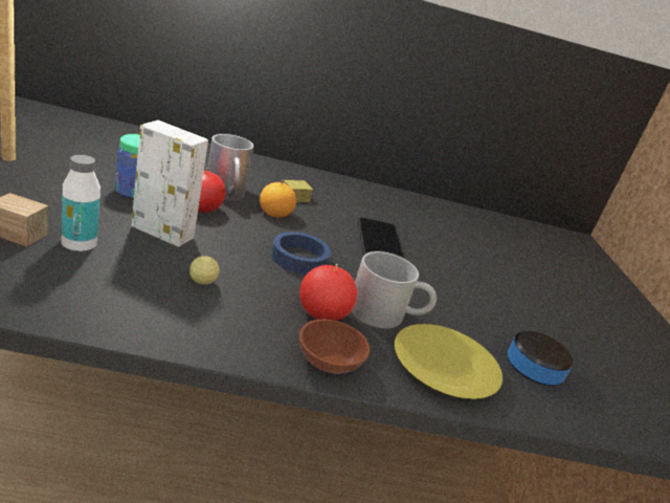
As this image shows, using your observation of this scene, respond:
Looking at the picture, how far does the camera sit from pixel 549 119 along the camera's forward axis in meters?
1.261

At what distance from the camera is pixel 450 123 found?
126.6cm

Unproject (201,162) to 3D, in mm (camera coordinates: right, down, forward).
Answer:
(-196, -130, 829)

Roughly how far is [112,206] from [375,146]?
0.611 m

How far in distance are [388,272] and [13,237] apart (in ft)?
1.733

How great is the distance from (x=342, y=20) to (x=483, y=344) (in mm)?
728

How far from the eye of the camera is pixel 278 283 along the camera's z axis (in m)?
0.843

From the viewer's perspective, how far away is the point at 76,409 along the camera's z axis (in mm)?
1406

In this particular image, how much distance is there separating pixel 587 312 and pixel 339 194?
540 millimetres

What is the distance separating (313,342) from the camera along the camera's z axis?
0.725 metres

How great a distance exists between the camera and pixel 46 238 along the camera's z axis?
795mm

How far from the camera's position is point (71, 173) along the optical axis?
0.746m

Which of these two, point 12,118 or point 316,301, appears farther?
point 12,118

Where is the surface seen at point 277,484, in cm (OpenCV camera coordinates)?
(-13.7, 56.0, 135.9)

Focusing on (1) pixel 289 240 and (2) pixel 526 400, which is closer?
(2) pixel 526 400

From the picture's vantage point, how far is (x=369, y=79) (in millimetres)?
1224

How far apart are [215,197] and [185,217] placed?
113mm

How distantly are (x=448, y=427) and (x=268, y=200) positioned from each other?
1.673ft

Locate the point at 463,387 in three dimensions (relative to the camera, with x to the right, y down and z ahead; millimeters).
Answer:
(164, 174, 724)

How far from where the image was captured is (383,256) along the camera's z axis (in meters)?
0.843
